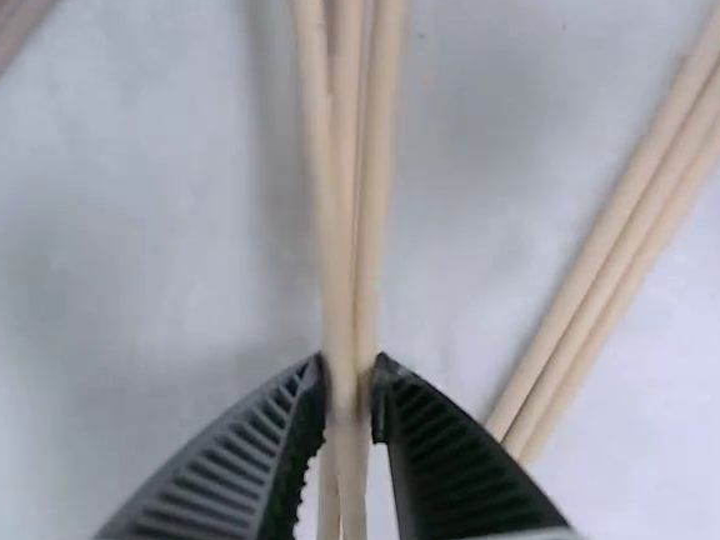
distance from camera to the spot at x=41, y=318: 6 in.
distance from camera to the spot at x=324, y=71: 5 in.
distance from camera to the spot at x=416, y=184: 5 in.
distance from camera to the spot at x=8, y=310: 6 in.
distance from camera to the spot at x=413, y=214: 5 in.
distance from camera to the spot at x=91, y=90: 5 in.
